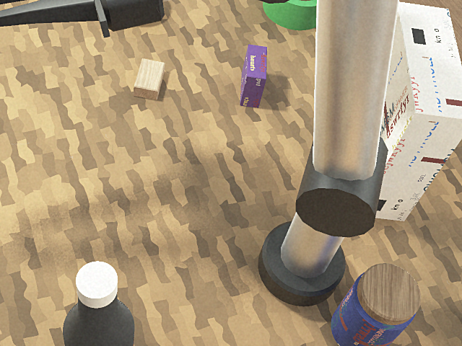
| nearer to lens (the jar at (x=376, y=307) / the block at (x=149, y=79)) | The jar. |
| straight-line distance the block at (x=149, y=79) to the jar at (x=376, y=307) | 0.437 m. |
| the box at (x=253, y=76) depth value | 0.863 m. |
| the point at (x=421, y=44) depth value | 0.729 m. |
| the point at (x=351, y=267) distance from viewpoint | 0.786 m. |
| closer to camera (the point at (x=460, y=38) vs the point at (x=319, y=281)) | The point at (x=319, y=281). |
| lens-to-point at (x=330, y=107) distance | 0.517 m. |
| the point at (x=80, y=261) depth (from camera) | 0.739 m. |
